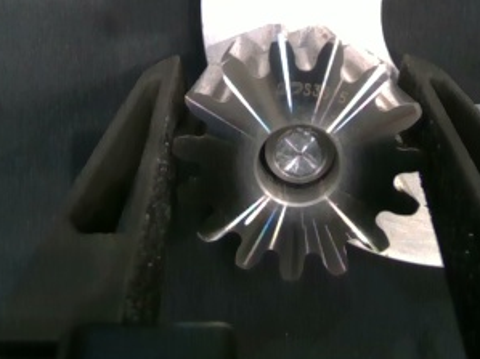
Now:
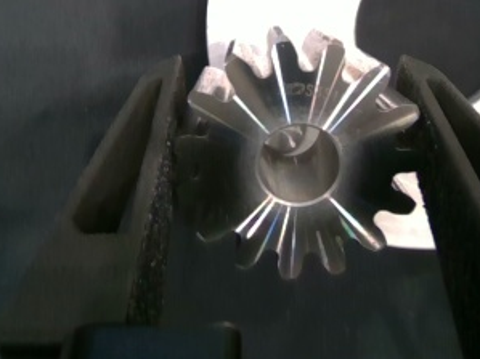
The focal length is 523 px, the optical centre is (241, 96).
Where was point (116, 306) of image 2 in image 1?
on the gripper
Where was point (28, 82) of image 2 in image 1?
out of view
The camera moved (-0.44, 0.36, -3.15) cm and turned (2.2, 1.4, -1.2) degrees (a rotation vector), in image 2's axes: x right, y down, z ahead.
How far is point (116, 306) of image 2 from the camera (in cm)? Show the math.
Match in image 1: it moves with the camera, so can't triangulate
Depth by eye ≈ 6.6 cm
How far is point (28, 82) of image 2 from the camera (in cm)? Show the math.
Match in image 1: out of view, so can't triangulate
Depth by eye ≈ 16.5 cm
